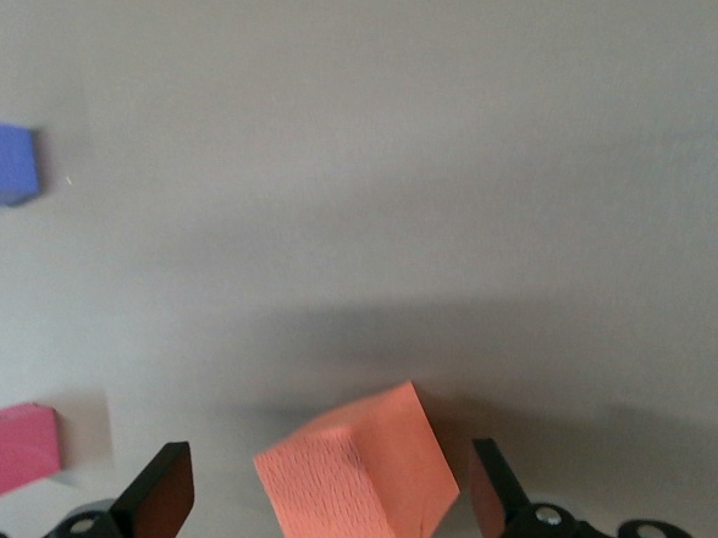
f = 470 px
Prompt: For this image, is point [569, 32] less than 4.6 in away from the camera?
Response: no

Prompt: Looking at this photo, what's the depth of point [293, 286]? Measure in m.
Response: Point [293, 286] sits about 0.281 m away.

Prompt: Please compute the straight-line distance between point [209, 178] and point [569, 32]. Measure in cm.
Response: Roughly 22.2 cm.

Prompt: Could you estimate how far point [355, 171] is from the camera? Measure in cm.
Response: Around 25.6 cm.

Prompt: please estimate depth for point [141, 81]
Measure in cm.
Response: I'd estimate 34.3 cm.

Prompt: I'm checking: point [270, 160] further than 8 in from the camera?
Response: yes

